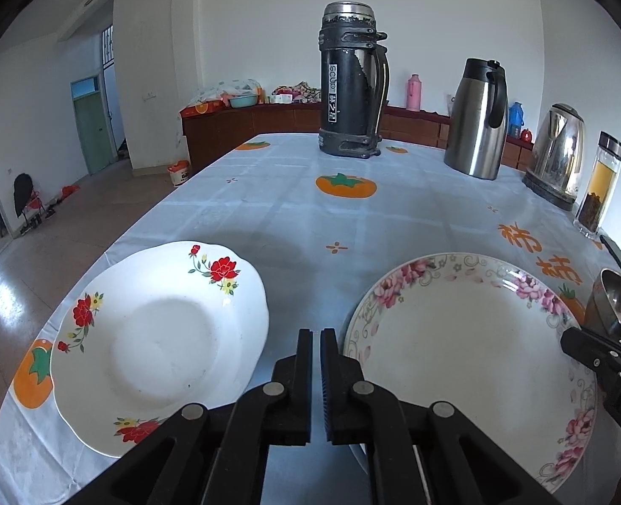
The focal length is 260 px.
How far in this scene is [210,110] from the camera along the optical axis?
2077 mm

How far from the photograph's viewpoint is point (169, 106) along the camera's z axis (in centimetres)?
249.4

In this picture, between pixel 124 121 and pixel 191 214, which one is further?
pixel 124 121

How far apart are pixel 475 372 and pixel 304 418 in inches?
4.82

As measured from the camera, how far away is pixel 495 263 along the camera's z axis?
0.512ft

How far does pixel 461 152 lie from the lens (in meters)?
0.446

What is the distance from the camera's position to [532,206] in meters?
0.359

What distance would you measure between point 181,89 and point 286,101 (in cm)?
141.8

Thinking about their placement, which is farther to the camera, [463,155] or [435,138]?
[435,138]

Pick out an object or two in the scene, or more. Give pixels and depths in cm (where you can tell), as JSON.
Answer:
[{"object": "glass tea bottle", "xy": [600, 185]}, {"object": "electric kettle", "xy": [560, 155]}, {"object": "black thermos", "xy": [352, 79], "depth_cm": 40.1}, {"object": "steel carafe", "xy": [479, 117], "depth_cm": 38.2}, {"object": "steel bowl", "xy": [619, 308]}, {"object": "table", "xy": [276, 215], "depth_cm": 30.0}]

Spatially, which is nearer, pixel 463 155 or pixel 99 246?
pixel 463 155

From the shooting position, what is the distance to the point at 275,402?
66mm

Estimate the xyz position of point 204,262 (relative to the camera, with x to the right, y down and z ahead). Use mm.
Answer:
(-85, 7, 197)

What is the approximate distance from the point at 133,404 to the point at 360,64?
55.1cm

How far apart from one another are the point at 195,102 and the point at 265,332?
2696 mm

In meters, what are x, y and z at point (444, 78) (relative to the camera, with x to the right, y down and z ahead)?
(1.221, -1.631, 1.769)

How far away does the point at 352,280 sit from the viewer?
8.34 inches

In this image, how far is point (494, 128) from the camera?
357 mm
